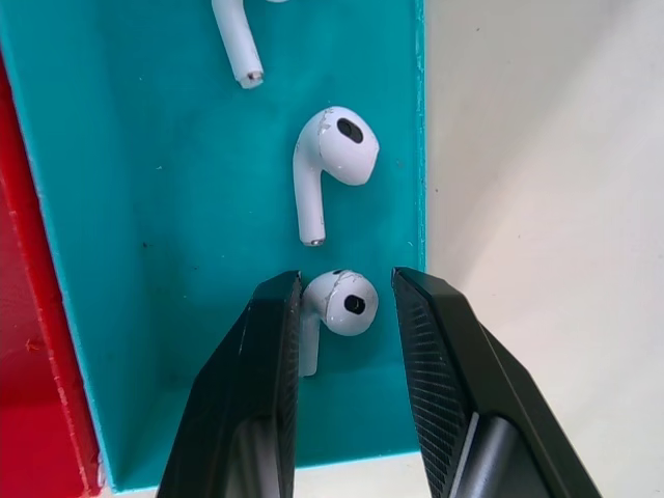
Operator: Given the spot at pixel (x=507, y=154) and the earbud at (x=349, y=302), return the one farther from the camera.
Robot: The spot at pixel (x=507, y=154)
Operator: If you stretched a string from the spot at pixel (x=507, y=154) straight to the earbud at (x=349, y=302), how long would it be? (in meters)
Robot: Approximately 0.069 m
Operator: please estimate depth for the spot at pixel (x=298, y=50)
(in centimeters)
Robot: Approximately 10.2 cm
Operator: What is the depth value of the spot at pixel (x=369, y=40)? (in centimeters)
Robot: Approximately 10.4 cm
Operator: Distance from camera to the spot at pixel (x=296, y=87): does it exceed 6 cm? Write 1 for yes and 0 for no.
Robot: 1
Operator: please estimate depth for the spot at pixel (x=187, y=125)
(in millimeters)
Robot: Approximately 103 mm
